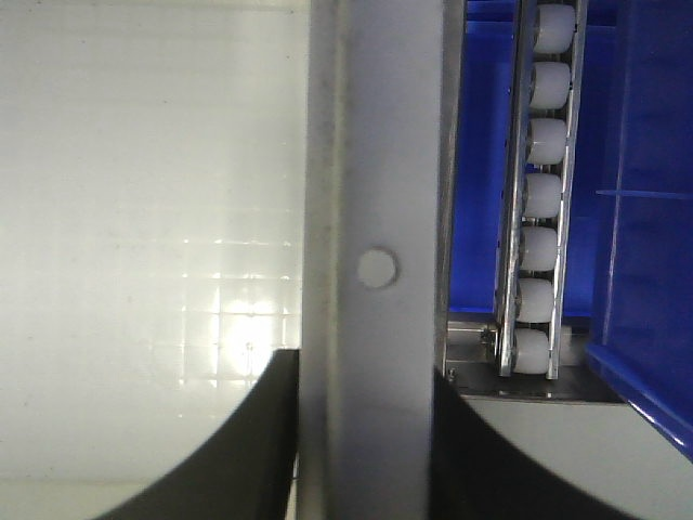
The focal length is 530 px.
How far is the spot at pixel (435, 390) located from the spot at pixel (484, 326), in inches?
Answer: 12.0
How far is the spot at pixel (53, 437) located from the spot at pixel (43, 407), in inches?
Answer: 0.7
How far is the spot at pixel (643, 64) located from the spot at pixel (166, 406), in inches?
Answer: 13.1
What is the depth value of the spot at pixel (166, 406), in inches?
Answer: 12.1
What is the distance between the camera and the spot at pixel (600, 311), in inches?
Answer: 13.3
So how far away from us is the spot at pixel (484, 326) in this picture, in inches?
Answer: 15.3
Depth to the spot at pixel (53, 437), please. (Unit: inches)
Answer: 12.2
